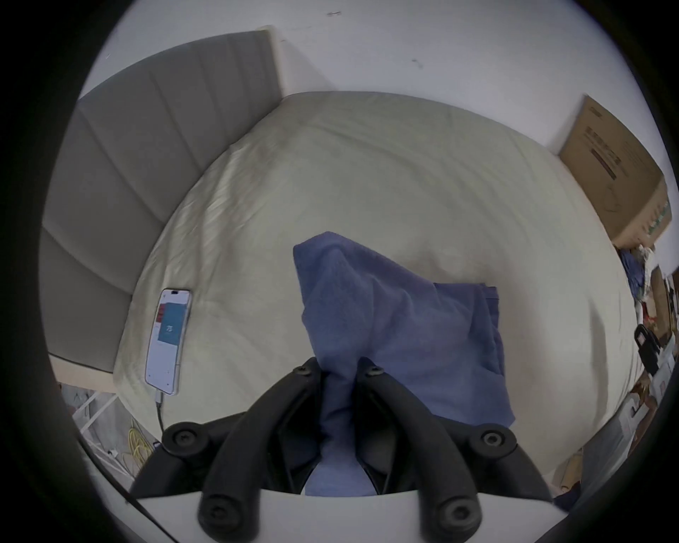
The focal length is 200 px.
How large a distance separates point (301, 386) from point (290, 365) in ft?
0.458

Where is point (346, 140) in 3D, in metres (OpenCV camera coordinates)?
(0.015, -0.301, 0.393)

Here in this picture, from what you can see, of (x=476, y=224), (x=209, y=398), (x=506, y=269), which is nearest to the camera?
(x=209, y=398)

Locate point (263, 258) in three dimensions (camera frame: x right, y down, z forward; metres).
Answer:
(-0.105, -0.018, 0.261)

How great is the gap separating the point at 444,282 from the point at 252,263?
0.256 metres

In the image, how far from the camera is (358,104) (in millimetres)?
525

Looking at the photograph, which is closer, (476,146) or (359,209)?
(359,209)

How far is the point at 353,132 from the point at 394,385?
1.694 feet

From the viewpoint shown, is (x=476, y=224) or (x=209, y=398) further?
(x=476, y=224)

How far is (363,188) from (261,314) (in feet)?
0.817

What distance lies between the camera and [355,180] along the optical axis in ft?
1.065

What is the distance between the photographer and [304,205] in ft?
0.988

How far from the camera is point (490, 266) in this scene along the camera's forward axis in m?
0.242

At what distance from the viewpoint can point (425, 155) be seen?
0.363 metres

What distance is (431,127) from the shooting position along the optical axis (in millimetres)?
440

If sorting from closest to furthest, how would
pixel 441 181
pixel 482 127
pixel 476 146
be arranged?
pixel 441 181 < pixel 476 146 < pixel 482 127

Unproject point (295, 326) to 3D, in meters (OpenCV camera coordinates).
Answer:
(-0.050, 0.061, 0.220)

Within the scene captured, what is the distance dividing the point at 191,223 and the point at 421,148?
50.7cm

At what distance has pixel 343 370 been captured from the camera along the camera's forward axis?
95mm

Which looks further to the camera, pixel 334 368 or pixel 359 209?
pixel 359 209

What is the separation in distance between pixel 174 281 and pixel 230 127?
46.7 cm

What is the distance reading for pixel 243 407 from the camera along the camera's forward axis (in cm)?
17.7

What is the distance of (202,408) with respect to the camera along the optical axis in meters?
0.172
